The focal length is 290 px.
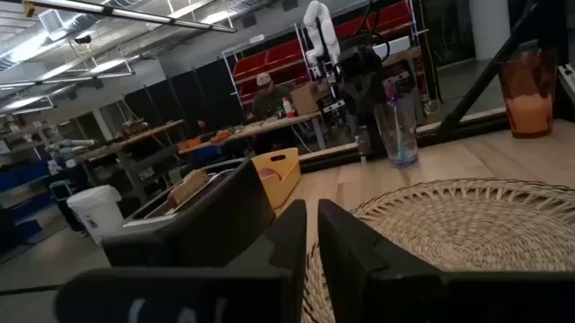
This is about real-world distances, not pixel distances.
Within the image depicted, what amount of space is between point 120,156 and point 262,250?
3808 millimetres

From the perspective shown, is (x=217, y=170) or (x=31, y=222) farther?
(x=31, y=222)

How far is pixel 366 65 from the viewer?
563mm

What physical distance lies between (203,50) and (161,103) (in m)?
1.156

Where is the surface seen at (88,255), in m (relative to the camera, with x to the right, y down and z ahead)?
(-2.131, 0.969, 3.053)

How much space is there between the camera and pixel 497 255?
31.7 cm

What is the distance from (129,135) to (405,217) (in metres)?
4.020

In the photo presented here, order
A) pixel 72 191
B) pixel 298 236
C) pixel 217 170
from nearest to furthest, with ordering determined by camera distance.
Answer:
pixel 298 236 → pixel 217 170 → pixel 72 191

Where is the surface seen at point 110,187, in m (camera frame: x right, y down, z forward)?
(-1.962, 0.264, 3.176)

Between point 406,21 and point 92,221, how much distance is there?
4.299m

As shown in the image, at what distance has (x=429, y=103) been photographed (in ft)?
11.809

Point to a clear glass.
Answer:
(395, 135)

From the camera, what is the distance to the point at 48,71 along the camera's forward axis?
4.744 m

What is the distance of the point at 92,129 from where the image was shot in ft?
16.027

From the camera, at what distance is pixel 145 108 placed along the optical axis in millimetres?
4737

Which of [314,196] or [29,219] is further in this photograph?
[29,219]

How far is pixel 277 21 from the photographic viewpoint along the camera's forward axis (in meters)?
4.670

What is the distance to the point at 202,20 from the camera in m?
4.743
